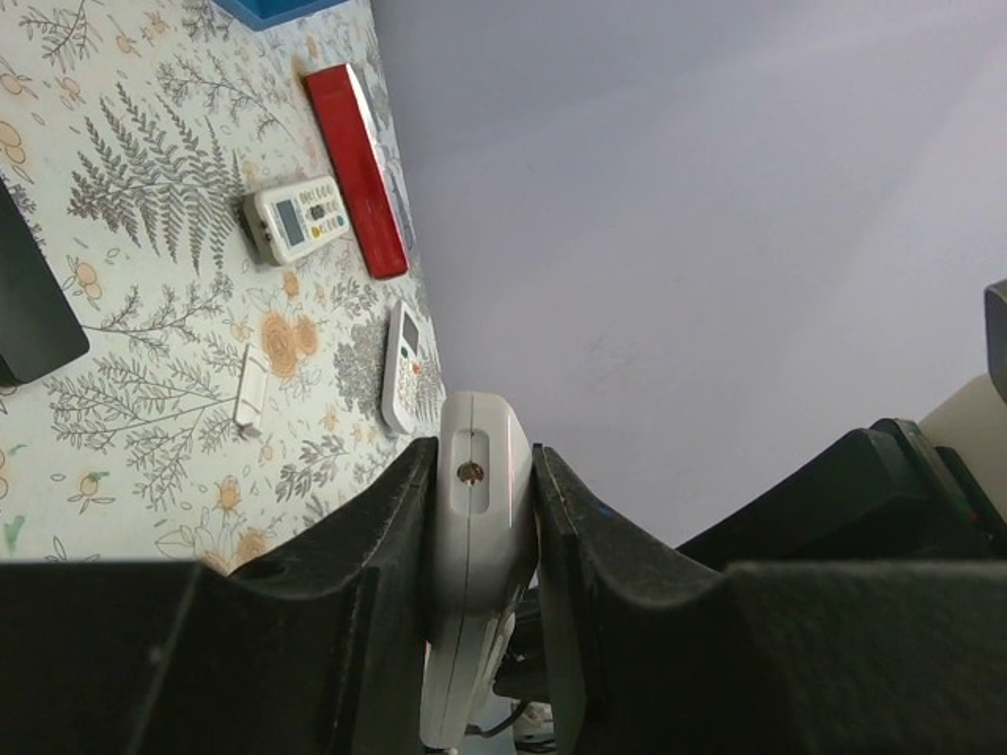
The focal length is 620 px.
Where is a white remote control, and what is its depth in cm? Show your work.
Location: (477, 543)
Opposite edges: (428, 567), (531, 576)
Size in the image = sqrt((531 - 428)^2 + (576 - 567)^2) = 103 px
True size ≈ 1.9 cm
Depth = focal length * true size / size in the image = 620 * 1.9 / 103 = 11.4 cm
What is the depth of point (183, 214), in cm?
34.3
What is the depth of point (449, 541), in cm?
10.9
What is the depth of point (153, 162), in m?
0.33
